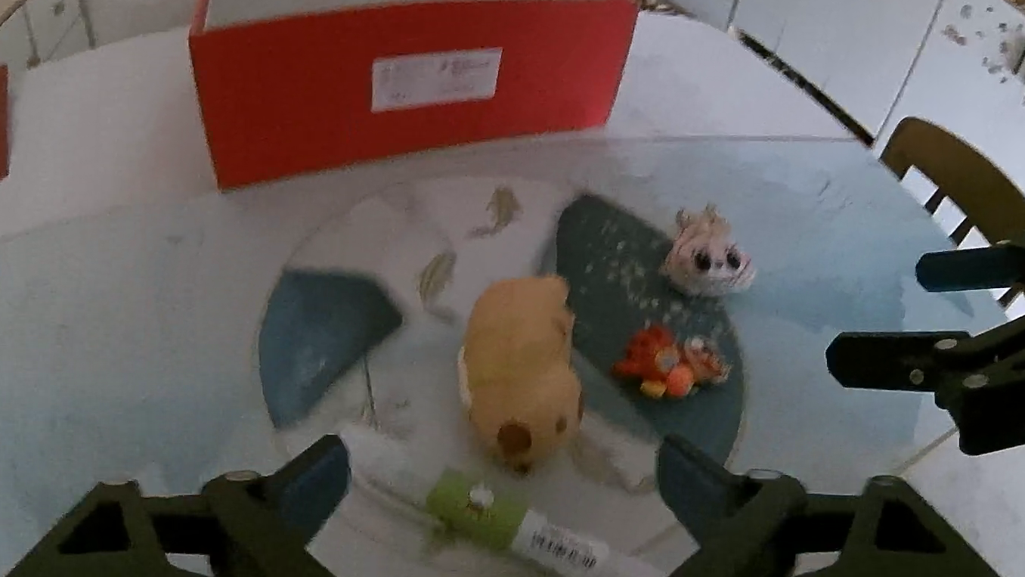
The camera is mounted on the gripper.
the tan bear toy at (519, 389) width (real) (centimeters): 4.6
distant one of the pale round monster-face plush at (704, 263), the tan bear toy at (519, 389): pale round monster-face plush
the tan bear toy at (519, 389) longest visible dimension (centimeters): 7.8
depth at the red box at (339, 48) (centimeters): 28.4
